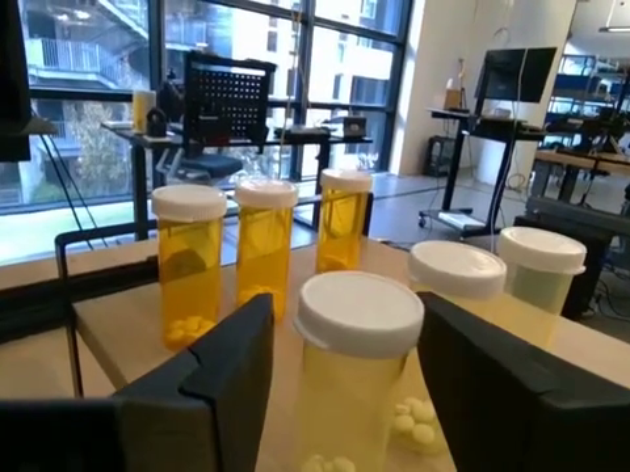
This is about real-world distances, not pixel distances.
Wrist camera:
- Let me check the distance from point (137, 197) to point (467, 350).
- Estimated: 256 cm.
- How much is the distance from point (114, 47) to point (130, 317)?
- approx 354 cm
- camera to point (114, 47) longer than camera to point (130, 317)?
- Yep.
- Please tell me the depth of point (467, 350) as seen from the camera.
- The camera is 8 cm from point (467, 350).
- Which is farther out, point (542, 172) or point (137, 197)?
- The more distant is point (542, 172).
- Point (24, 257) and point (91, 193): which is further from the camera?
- Point (91, 193) is the more distant one.
